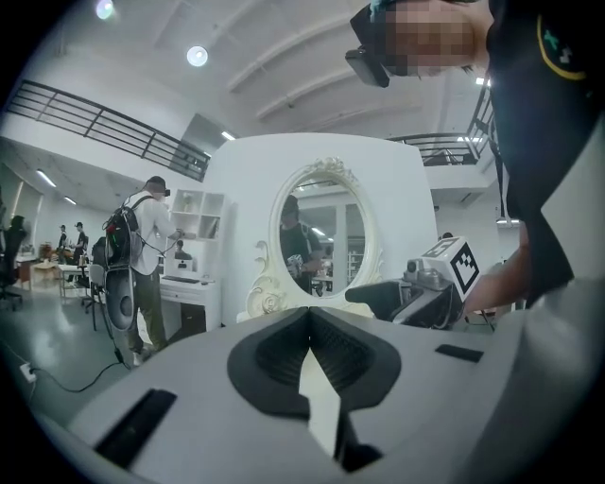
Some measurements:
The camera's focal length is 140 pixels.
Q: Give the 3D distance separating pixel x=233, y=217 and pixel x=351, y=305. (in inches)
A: It comes to 81.4 inches.
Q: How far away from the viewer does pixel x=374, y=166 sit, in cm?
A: Pixel x=374, y=166 sits about 116.7 centimetres away.
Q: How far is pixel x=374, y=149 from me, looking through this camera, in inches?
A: The depth is 47.0 inches.
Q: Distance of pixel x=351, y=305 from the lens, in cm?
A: About 66.1 centimetres.
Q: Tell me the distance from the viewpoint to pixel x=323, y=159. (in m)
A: About 0.704 metres from the camera.
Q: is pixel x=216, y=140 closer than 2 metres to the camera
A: Nope
